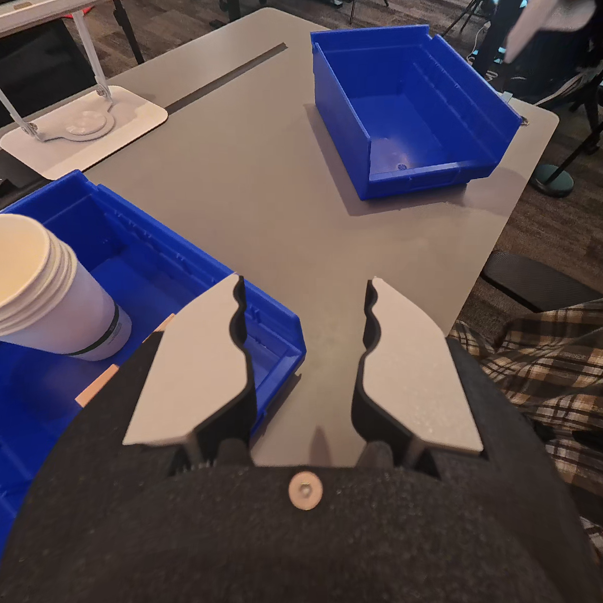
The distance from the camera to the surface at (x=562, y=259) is 129.8 cm.
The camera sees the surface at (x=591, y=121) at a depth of 164.1 cm.
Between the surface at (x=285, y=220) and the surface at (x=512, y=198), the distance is 35.9 cm.
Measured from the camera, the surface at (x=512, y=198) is 42.8 cm away.
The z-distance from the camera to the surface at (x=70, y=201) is 29.5 cm.
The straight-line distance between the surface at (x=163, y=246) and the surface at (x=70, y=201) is 11.6 cm.
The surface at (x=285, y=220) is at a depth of 39.8 cm.
